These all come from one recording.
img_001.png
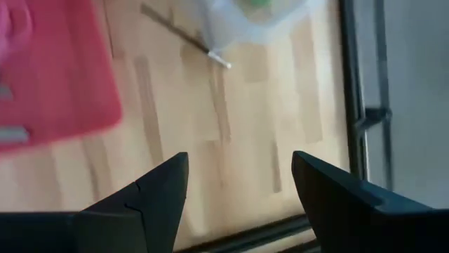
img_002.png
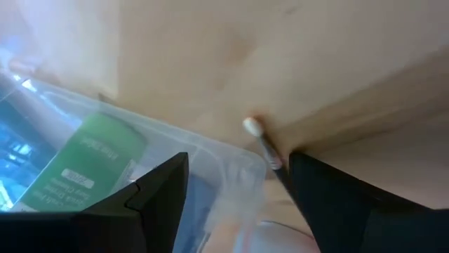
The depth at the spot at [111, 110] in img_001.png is 30 centimetres.
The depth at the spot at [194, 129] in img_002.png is 13 centimetres.
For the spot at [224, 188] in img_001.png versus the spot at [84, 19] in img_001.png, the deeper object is the spot at [224, 188] in img_001.png.
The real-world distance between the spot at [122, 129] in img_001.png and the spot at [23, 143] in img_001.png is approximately 11 centimetres.
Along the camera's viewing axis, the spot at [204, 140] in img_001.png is 34 centimetres out.
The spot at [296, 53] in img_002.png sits 6 centimetres from the camera.
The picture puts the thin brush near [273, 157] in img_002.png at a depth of 12 centimetres.
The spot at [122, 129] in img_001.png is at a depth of 31 centimetres.
